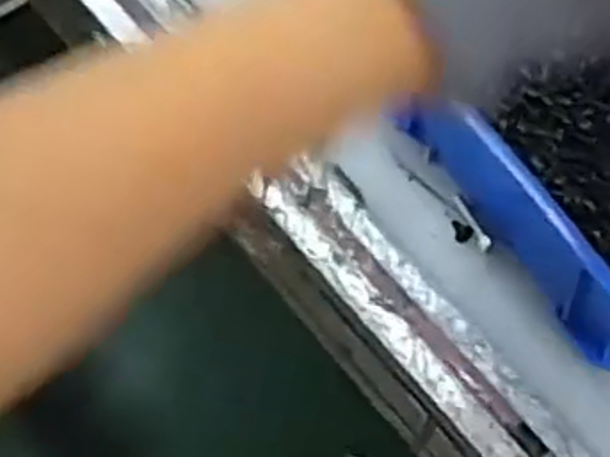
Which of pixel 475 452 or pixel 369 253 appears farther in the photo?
pixel 369 253

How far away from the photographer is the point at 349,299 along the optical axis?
50.8cm

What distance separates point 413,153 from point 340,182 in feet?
0.133

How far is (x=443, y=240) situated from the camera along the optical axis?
0.522 m

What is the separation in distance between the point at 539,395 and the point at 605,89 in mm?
161

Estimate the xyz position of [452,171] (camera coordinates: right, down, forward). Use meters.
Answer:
(0.074, -0.029, 0.543)

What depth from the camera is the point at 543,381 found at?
18.95 inches

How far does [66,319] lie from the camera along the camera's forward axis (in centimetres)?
30.1

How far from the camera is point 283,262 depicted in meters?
0.559

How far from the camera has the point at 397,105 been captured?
1.817ft

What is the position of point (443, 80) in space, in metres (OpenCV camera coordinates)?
(0.034, -0.037, 0.270)

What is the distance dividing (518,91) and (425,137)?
52mm

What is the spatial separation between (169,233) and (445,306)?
8.95 inches

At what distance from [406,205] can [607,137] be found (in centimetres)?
10.3

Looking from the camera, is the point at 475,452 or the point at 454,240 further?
the point at 454,240

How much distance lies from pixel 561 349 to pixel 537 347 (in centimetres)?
1.1

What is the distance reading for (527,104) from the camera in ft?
1.756

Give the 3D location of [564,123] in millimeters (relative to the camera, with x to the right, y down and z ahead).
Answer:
(127, -52, 526)

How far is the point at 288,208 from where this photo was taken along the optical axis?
0.534 meters

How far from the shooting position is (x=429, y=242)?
0.522 meters
